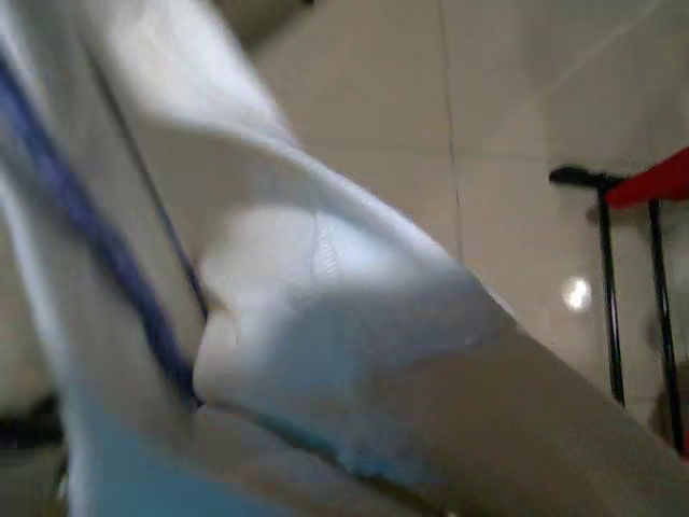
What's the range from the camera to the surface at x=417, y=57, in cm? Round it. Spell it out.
ninety-four centimetres

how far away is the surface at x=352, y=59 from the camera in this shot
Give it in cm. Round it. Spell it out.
ninety-two centimetres

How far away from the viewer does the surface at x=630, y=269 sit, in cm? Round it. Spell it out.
ninety-four centimetres

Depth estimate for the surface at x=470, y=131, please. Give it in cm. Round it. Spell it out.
ninety-three centimetres

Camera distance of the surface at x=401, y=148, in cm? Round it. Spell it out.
eighty-nine centimetres

